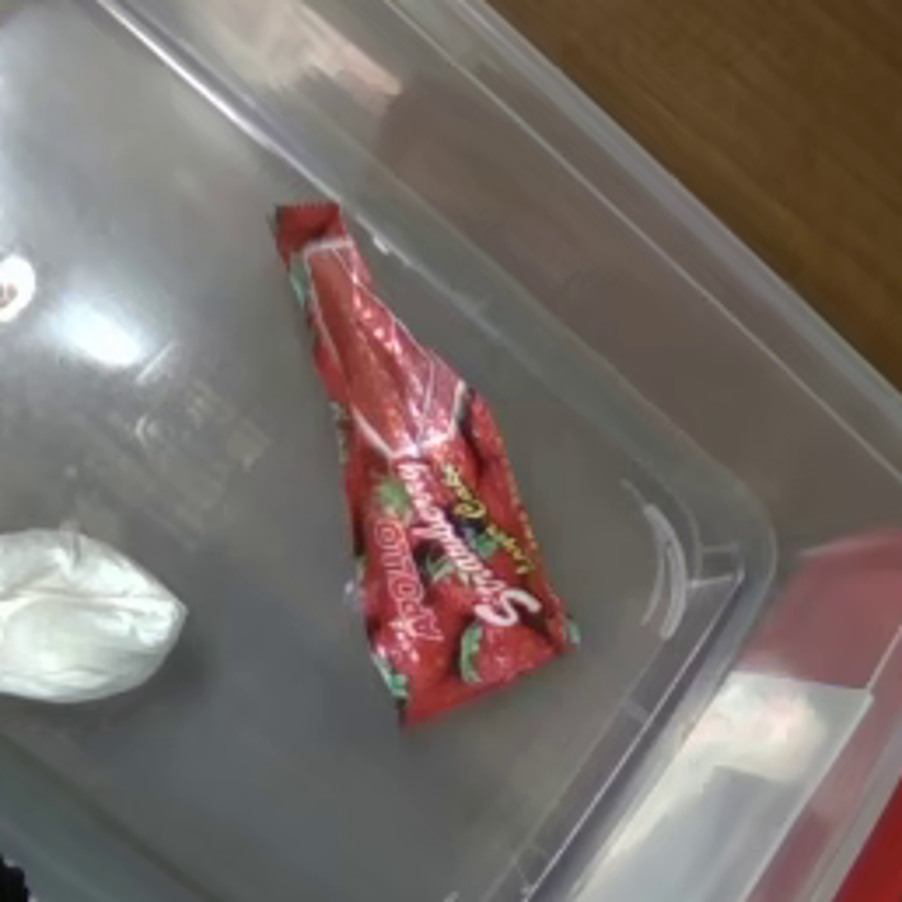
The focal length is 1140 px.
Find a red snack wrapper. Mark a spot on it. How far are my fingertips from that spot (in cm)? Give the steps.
Where the fingertips would meet: pixel (555, 877), depth ~ 9.5 cm
Red snack wrapper: pixel (466, 617), depth ~ 29.6 cm
Forward = object depth - fingertip depth = 29.6 - 9.5 = 20.1 cm
Right of the fingertips ~ -2.5 cm
Down from the fingertips ~ 0.3 cm
Straight-line distance = sqrt(forward**2 + right**2 + down**2) = sqrt(20.1**2 + (-2.5)**2 + 0.3**2) = 20.3 cm
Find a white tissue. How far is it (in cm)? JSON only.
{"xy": [54, 617], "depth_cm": 24.7}
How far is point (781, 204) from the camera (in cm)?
37.0
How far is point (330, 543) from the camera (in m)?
0.30
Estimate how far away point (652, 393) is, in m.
0.32
